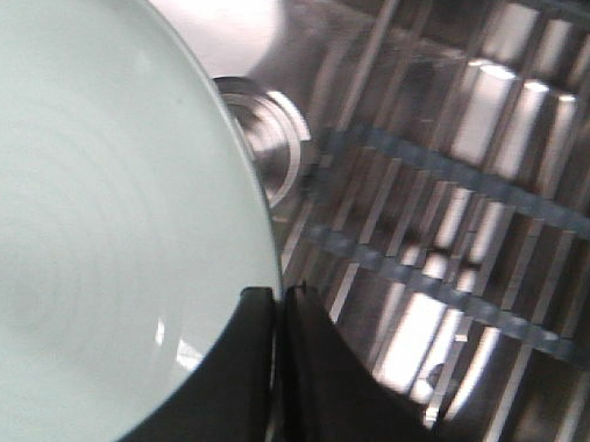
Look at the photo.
**Which is closer to where the photo was taken from, point (440, 405) or point (148, 113)?**
Of point (440, 405) and point (148, 113), the lower depth value goes to point (148, 113).

**Any idea how far point (440, 405) is from point (164, 175)?**
The 3D distance between point (440, 405) and point (164, 175) comes to 26.8 cm.

**At what distance from the camera does point (368, 273) appear?**
Measured from the camera, point (368, 273) is 36.0 cm away.

**If I'm looking through this camera, how far away is point (502, 142)?**
The distance from the camera to point (502, 142) is 35.5 cm.

**What's the depth of point (379, 434) in this frame?**
From the lens, point (379, 434) is about 7.0 cm away.

**Give me the direct distance from point (379, 434) to point (148, 113).**
Going straight from point (379, 434) to point (148, 113) covers 10.9 cm.

**How far away does point (164, 175) sit from the point where this was shot?**
The range from the camera to point (164, 175) is 15.3 cm.

**quick q: point (538, 28) under 20 cm from the cam?**
No.

